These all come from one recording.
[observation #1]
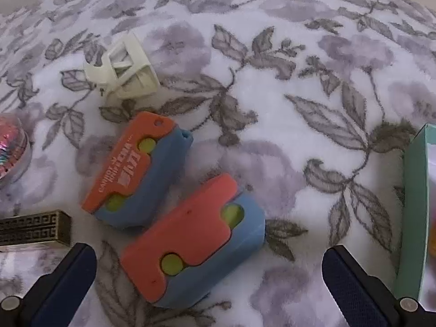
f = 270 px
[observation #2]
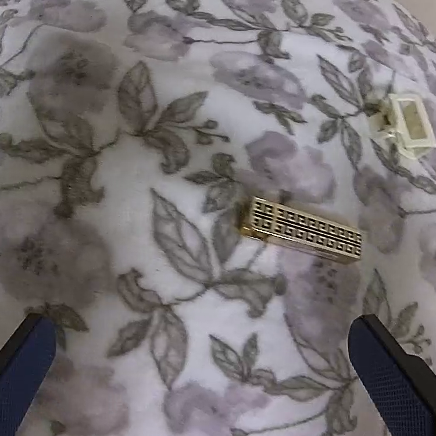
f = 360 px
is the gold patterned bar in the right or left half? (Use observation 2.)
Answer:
right
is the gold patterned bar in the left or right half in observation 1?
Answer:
left
